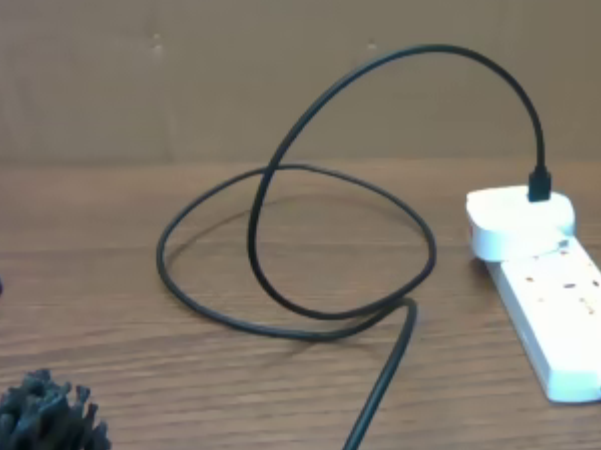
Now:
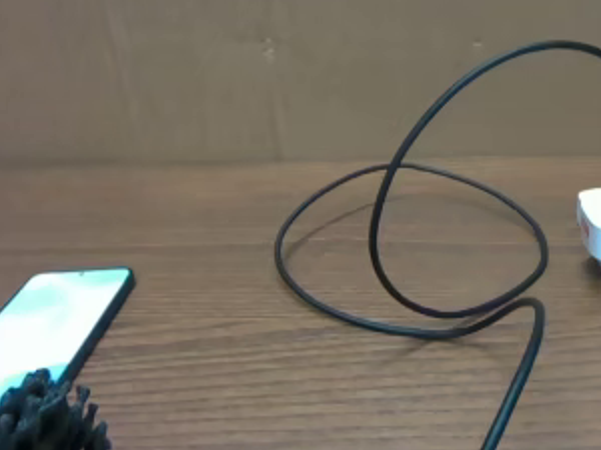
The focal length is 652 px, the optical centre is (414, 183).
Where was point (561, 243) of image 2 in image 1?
[449, 243]
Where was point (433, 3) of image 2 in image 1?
[327, 3]
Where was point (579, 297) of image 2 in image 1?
[464, 295]
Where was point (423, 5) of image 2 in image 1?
[317, 5]
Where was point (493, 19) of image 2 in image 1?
[387, 21]
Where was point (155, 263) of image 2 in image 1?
[24, 268]
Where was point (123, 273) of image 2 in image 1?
out of view
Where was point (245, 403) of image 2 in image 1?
[116, 413]
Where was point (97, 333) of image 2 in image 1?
out of view
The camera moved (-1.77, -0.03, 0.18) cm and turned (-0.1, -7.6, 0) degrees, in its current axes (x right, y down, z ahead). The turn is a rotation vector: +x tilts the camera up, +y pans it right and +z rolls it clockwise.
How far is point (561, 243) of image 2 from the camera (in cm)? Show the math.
In image 1: (449, 243)
Lens distortion: small
Without the rotation = (449, 243) rotated by (0.1, 7.6, 0) degrees = (537, 243)
Parallax in x = 537 - 561 = -24 px
Pixels from centre = 537 - 414 = 123 px
Depth = (focal length * move right - pixels from centre * move ahead) / parallax = (652 * (-1.77) - 123 * 0.18) / (-24) = (-1154.04 - 22.14) / (-24) = -1176.18 / (-24) = 49.0 cm
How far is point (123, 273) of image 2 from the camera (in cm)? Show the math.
In image 1: out of view, so can't triangulate
Depth by eye: about 45.6 cm
